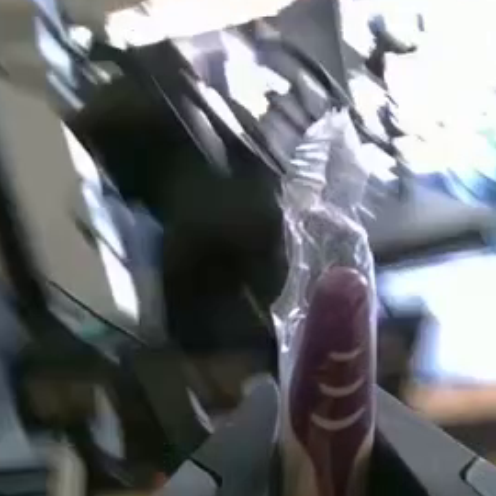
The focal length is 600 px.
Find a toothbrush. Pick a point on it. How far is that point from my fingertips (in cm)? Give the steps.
Where the fingertips would meet: pixel (321, 404), depth ≈ 10.9 cm
Toothbrush: pixel (327, 439), depth ≈ 7.9 cm
Ahead = object depth - fingertip depth = 7.9 - 10.9 = -3.0 cm
Right of the fingertips ≈ -0.2 cm
Down from the fingertips ≈ 0.0 cm
Distance = √(ahead² + right² + down²) = √((-3.0)² + (-0.2)² + 0.0²) = 3.0 cm
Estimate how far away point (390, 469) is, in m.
0.076
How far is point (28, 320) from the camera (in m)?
0.700
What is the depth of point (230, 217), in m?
0.264
